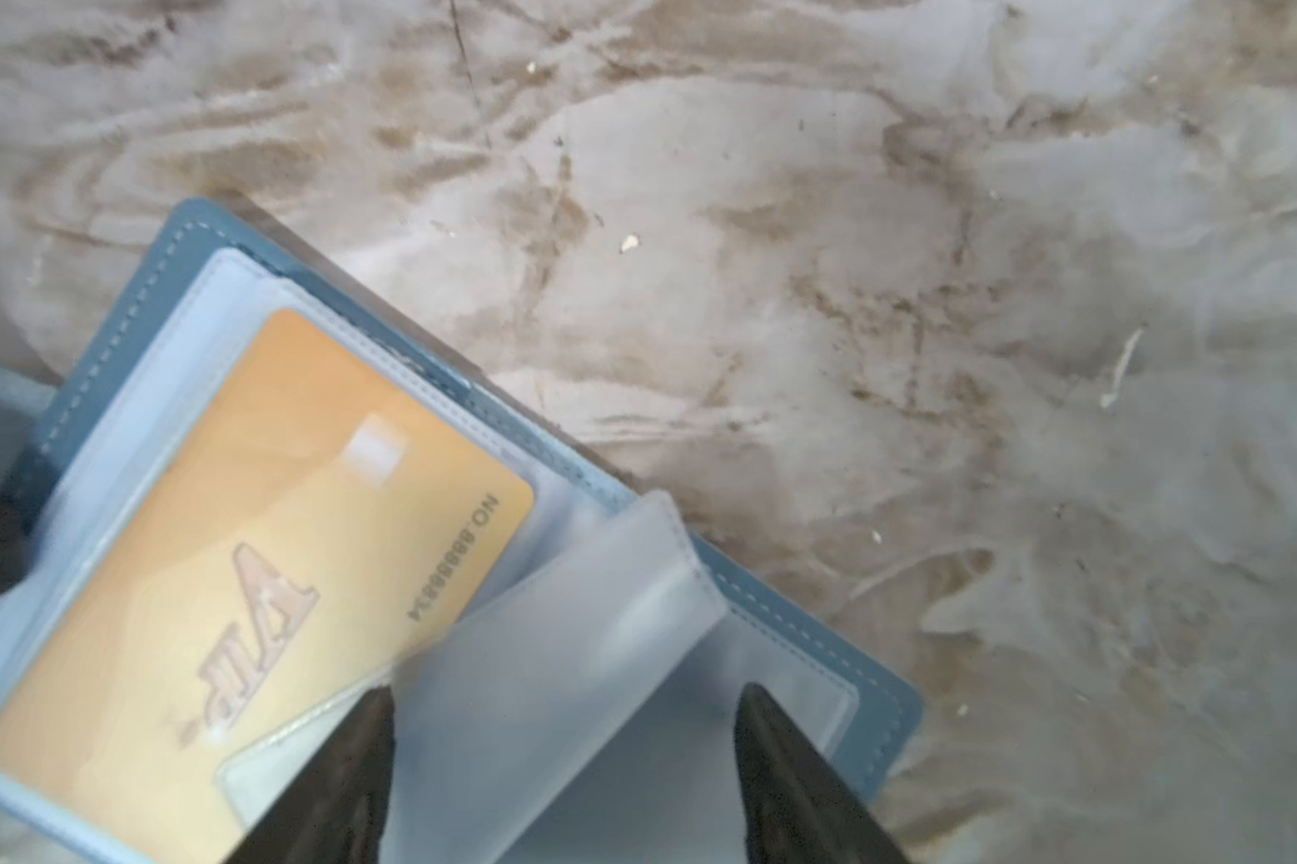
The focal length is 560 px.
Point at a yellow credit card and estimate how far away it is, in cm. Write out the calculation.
Position in the image: (325, 523)
Endpoints: (112, 835), (411, 397)
Span in pixels = sqrt((411 - 112)^2 + (835 - 397)^2) = 530 px
True span: about 8.7 cm
Distance from the camera = focal length * true span / span in pixels = 560 * 8.7 / 530 = 9.2 cm
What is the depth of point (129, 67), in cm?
10.1
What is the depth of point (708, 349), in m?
0.11
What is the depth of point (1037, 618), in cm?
12.0
